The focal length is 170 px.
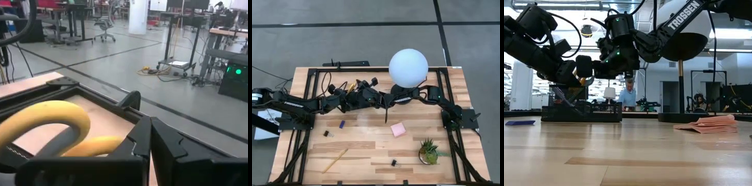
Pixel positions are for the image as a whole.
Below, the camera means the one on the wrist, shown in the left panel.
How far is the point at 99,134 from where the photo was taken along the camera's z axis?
31.0 centimetres

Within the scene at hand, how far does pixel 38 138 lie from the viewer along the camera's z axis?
11.69 inches

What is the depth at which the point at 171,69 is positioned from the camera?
318.0 cm

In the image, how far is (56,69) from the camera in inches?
117.69

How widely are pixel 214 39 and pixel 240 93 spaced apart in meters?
0.89

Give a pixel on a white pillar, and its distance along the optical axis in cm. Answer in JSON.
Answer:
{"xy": [137, 15], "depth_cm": 481.4}

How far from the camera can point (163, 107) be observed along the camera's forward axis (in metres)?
2.07

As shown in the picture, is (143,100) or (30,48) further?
(30,48)

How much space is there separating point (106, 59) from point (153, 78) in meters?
1.27

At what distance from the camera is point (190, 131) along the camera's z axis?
5.499 feet

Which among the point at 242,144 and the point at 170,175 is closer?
the point at 170,175

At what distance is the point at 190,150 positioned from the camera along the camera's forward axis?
6.2 centimetres

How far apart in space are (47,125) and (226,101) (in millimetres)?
2470

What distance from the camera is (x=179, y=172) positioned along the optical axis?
0.05 meters

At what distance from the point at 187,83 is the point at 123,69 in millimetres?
1160

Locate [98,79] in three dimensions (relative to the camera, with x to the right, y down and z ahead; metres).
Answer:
(-0.407, -0.221, 2.736)

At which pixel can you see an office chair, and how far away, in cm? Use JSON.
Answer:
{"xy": [103, 24], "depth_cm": 484.7}

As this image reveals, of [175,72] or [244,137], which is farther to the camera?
[175,72]

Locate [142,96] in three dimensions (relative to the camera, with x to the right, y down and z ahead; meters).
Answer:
(0.254, 0.053, 2.286)
